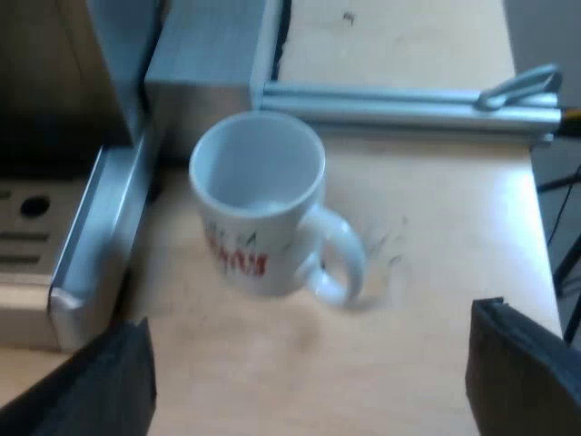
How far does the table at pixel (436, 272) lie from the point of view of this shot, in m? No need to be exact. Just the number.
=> 0.40
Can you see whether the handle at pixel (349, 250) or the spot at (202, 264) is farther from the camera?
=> spot at (202, 264)
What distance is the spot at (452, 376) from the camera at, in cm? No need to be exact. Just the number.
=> 35
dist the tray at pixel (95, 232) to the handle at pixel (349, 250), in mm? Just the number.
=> 164
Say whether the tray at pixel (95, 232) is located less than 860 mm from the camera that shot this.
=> yes
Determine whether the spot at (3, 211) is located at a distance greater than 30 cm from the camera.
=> yes
